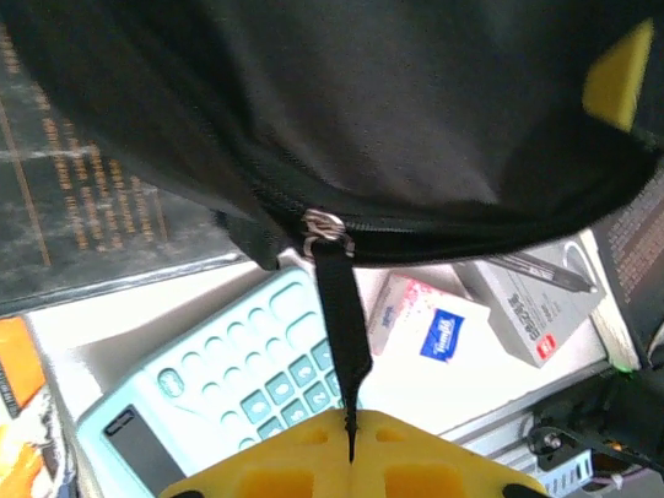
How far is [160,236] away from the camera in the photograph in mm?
245

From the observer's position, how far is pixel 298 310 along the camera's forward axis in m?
0.29

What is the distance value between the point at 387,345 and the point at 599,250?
0.658 ft

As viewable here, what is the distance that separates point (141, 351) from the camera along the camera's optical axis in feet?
0.87

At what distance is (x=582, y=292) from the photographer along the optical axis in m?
0.35

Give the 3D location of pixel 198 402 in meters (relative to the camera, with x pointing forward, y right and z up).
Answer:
(0.260, -0.072, -0.083)

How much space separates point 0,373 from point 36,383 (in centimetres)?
1.6

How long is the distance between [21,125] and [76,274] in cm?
7.0

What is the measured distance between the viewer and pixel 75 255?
23.2 cm

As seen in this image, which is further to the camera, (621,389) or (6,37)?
(621,389)

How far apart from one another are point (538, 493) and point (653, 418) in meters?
0.42

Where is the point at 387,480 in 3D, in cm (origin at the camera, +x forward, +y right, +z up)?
(6.9, 0.8, -3.3)

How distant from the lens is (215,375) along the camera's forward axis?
264mm

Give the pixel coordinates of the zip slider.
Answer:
(323,226)

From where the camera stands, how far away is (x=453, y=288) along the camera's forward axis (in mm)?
342

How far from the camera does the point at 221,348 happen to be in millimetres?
264

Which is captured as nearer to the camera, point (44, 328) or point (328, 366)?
point (44, 328)

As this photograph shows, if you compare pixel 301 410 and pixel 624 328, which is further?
pixel 624 328
